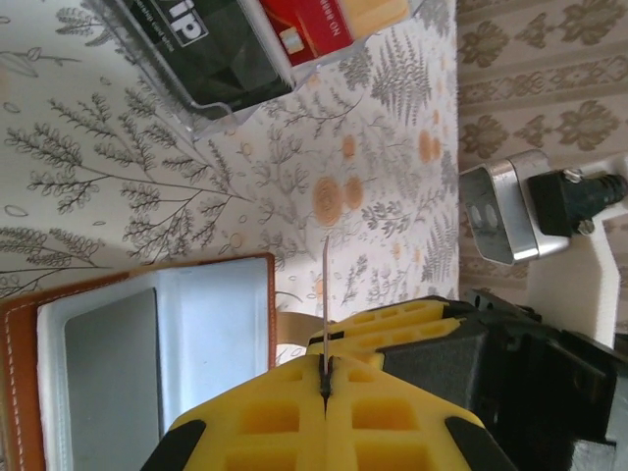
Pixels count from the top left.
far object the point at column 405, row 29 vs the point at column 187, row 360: point at column 405, row 29
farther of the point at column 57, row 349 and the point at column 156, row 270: point at column 156, row 270
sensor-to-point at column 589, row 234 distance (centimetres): 13.2
